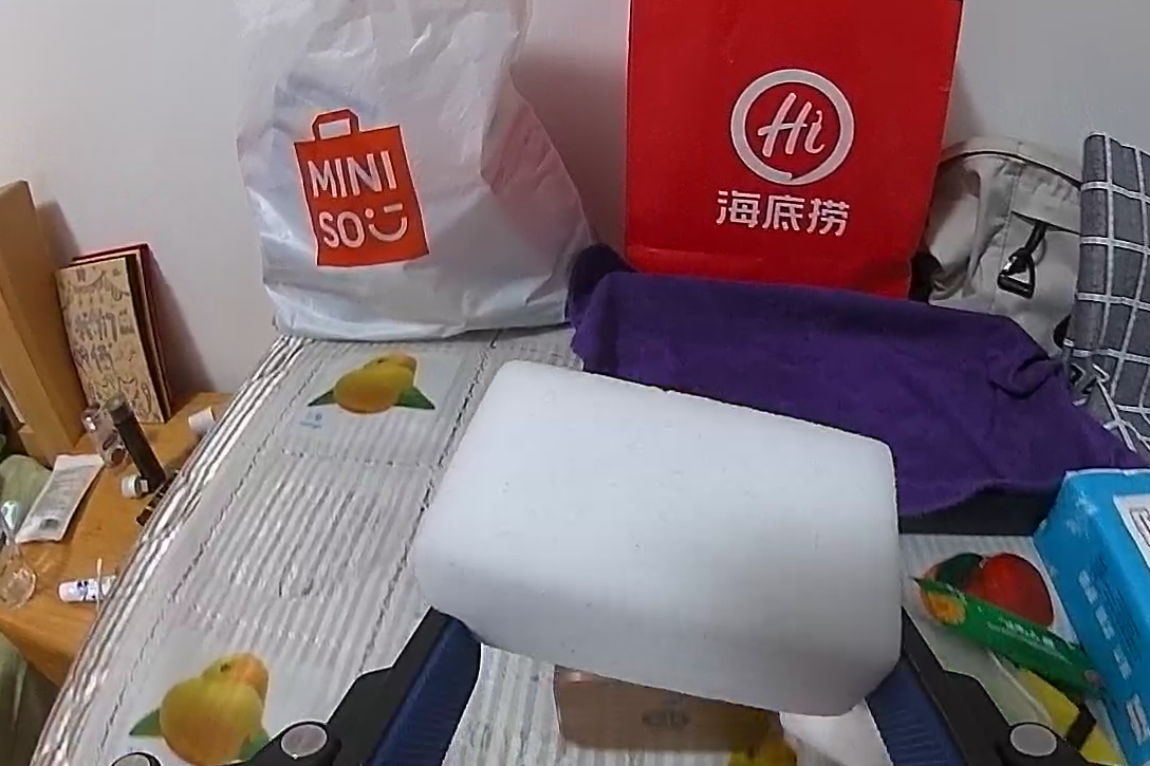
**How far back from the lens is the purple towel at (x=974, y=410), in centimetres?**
42.3 cm

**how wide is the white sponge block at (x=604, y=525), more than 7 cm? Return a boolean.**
false

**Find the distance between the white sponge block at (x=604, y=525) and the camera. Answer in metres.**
0.097 m

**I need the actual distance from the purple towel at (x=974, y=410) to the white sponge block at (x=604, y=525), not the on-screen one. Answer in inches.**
15.7 in

